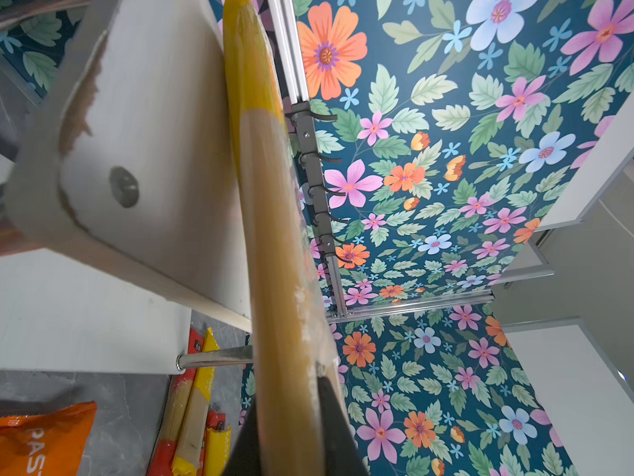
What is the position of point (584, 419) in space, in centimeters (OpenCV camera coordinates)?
(75.8, 48.2, 81.0)

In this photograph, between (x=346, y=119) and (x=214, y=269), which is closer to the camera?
(x=214, y=269)

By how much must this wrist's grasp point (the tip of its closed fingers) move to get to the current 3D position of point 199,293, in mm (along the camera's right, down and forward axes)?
(-44, -29, 20)

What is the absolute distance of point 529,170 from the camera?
0.593m

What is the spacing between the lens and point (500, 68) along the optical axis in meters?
0.440

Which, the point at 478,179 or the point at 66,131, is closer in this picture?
the point at 66,131

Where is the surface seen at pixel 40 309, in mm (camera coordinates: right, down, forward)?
(-321, 78, 283)

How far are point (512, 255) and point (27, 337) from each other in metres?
1.069

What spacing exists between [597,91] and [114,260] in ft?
2.303

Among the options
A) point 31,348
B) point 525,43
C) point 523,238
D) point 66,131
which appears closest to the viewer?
point 66,131

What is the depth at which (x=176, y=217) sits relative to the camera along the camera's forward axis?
10.2 centimetres

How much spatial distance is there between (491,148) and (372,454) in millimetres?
619

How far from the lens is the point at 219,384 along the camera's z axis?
772 millimetres

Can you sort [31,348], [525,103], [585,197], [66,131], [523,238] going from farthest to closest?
1. [585,197]
2. [523,238]
3. [525,103]
4. [31,348]
5. [66,131]

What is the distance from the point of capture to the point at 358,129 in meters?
0.496

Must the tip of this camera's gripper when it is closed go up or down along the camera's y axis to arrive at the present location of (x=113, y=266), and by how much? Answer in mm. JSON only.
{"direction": "up", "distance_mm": 44}

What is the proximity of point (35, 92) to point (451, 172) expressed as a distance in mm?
755

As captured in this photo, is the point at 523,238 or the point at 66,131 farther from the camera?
the point at 523,238

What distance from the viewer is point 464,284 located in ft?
3.148

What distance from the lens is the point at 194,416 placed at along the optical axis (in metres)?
0.563

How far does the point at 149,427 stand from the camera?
0.488 m

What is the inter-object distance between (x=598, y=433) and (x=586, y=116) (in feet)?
2.666

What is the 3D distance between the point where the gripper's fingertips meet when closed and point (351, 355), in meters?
0.967

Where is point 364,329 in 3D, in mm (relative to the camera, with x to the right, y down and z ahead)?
(177, 329, 1030)

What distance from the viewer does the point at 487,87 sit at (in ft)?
1.506

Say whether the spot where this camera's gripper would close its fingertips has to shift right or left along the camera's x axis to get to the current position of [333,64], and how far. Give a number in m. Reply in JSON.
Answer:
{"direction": "right", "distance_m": 0.031}

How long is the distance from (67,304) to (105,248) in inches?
14.33
